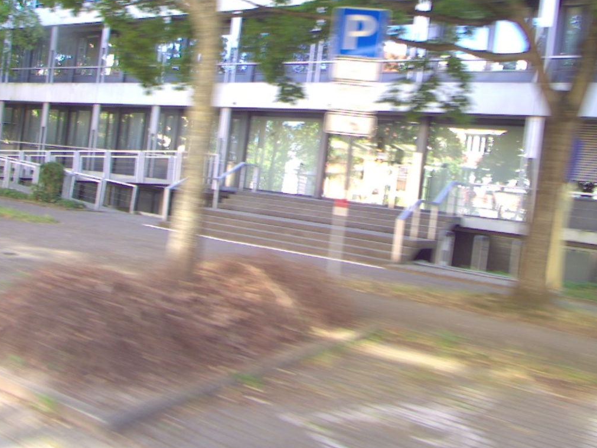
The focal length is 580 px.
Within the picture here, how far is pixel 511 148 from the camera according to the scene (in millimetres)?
17817

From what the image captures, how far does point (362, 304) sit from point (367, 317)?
3.12 ft

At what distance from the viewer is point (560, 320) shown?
7.61m

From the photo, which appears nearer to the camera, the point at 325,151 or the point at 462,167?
the point at 462,167

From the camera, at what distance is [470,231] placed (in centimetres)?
1782

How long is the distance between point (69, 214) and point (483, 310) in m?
13.6

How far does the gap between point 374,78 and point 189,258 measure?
10.2 ft

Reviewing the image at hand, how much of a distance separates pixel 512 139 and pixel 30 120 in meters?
24.5

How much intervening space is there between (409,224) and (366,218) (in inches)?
51.9

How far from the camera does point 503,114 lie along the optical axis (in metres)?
16.3

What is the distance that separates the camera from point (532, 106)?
52.2 feet

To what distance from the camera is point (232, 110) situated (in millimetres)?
23051

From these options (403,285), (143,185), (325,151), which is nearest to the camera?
(403,285)

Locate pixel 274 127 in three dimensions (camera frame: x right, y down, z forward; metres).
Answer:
(-0.95, -3.64, 22.86)

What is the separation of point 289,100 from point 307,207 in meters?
6.60

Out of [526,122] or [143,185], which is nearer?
[526,122]

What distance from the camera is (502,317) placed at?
786 centimetres

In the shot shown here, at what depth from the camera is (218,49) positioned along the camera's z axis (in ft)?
18.1

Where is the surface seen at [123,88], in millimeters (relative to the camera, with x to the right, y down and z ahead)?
(-7489, -5593, 25102)

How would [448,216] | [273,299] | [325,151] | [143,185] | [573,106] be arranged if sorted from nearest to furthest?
[273,299] < [573,106] < [448,216] < [325,151] < [143,185]

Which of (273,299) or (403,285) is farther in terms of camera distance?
(403,285)

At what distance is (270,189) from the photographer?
22804 millimetres

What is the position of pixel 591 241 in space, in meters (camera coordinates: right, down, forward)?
(7.65, 0.43, 14.99)
